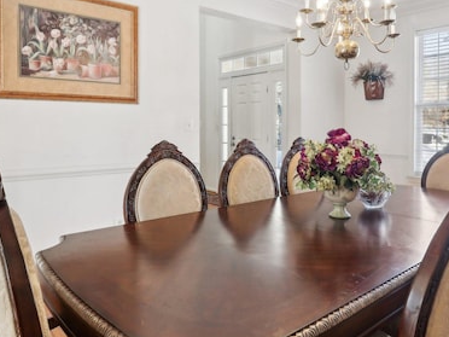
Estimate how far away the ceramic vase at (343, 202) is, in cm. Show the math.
Opposite edges: (324, 194), (357, 194)
Physical size ≈ 15.8 cm
Size in pixels = 357 - 324 = 33 px
Focal length ≈ 390 px
Distance from the camera = focal length · physical size / size in pixels = 390 · 15.8 / 33 = 186.7 cm
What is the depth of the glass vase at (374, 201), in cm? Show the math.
Opposite edges: (358, 197), (390, 196)
Physical size ≈ 16.5 cm
Size in pixels = √((390 - 358)² + (197 - 196)²) = 32 px
Distance from the camera = focal length · physical size / size in pixels = 390 · 16.5 / 32 = 201.1 cm
